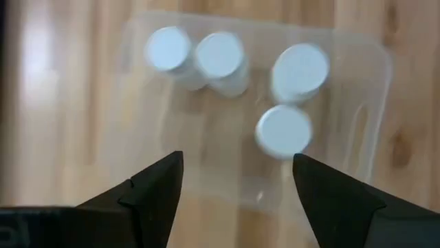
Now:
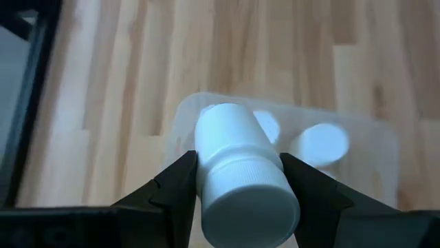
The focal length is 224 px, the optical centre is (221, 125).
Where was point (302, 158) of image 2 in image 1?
[273, 89]
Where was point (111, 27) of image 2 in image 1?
out of view
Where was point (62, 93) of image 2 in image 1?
[24, 30]
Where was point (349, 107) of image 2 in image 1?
[349, 33]
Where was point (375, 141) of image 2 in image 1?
[378, 74]
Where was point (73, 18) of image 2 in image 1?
out of view
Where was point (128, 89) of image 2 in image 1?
[92, 23]
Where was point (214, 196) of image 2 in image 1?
moved
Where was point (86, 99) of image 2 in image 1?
[50, 36]
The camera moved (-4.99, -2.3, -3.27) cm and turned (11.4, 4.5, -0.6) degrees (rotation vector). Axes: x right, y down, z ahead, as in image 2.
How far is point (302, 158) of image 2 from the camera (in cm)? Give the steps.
In image 1: (273, 89)
Lens distortion: small
Corrected for the turn = (273, 89) rotated by (-11.4, -4.5, 0.6) degrees = (254, 135)
Parallax in x = 254 - 302 = -48 px
Pixels from centre = 254 - 221 = 33 px
Depth = (focal length * move right - pixels from centre * move ahead) / parallax = (224 * (-4.99) - 33 * (-3.27)) / (-48) = (-1117.76 - (-107.91)) / (-48) = -1009.85 / (-48) = 21.0 cm
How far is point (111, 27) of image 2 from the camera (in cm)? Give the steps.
In image 1: out of view, so can't triangulate
Depth by eye ≈ 34.1 cm
